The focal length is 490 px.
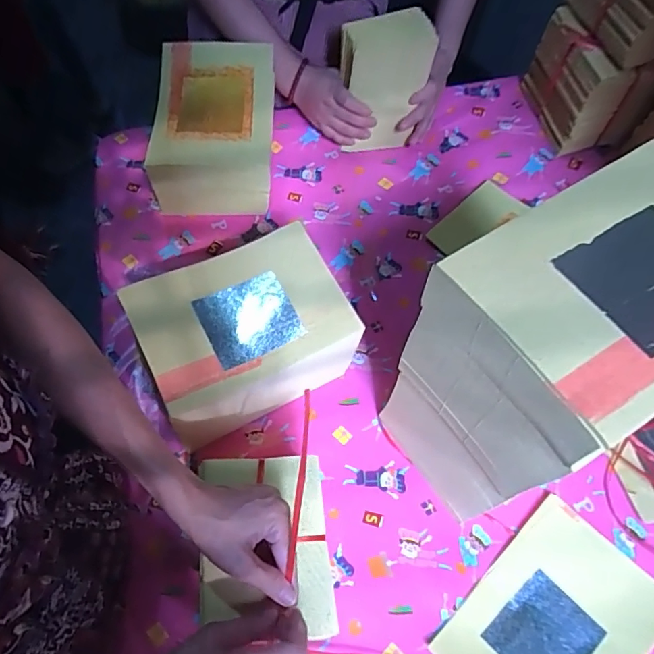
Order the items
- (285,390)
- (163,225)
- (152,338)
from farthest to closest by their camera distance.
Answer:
(163,225)
(285,390)
(152,338)

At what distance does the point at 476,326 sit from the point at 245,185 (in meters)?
0.433

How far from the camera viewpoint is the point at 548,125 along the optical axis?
0.858 metres

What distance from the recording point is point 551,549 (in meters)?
0.580

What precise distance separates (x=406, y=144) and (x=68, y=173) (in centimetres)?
148.0

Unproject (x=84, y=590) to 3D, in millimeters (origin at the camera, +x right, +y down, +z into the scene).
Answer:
(-200, 217, 368)

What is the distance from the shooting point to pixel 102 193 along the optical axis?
77.4cm

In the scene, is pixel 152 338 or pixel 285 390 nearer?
pixel 152 338

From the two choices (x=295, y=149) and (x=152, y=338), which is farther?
(x=295, y=149)

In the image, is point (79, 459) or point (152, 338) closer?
point (79, 459)

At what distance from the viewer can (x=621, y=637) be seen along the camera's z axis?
541 millimetres

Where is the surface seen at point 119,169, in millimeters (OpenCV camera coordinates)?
(-337, -251, 787)

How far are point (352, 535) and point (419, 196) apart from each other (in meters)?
0.516

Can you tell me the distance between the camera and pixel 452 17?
0.940 metres

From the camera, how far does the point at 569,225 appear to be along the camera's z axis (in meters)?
0.392

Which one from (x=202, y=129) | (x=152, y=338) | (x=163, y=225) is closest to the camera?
(x=152, y=338)

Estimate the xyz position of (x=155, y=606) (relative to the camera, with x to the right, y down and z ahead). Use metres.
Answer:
(-0.192, 0.313, 0.508)

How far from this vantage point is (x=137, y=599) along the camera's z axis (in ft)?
1.632

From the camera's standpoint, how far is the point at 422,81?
0.773 meters

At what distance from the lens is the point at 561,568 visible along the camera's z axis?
57.0 centimetres

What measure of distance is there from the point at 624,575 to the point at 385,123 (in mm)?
681

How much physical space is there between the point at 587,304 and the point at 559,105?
1.949 feet

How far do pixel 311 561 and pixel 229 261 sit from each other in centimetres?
33.5
